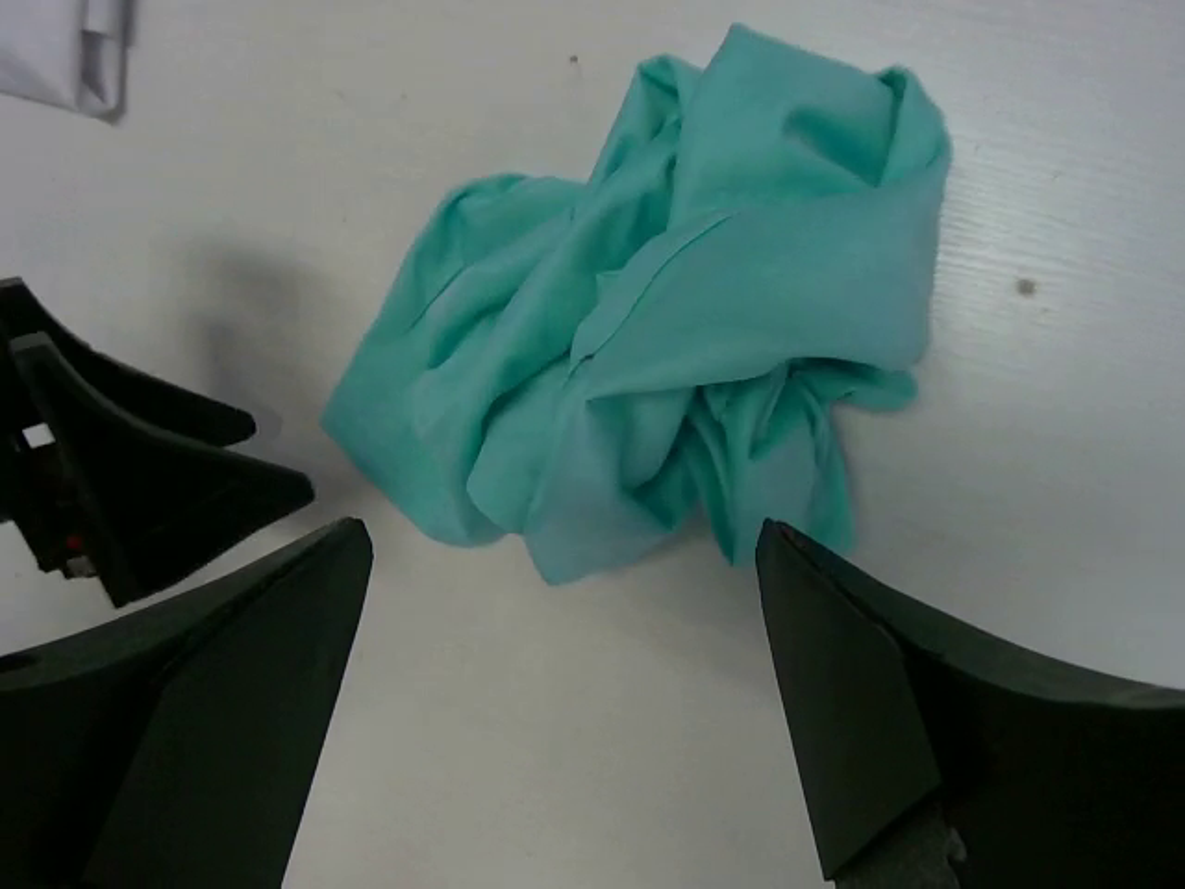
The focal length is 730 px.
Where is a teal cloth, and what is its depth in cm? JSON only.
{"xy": [611, 352], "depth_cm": 21.3}
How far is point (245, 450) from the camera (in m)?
0.419
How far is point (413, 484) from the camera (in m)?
0.375
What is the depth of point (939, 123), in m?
0.223
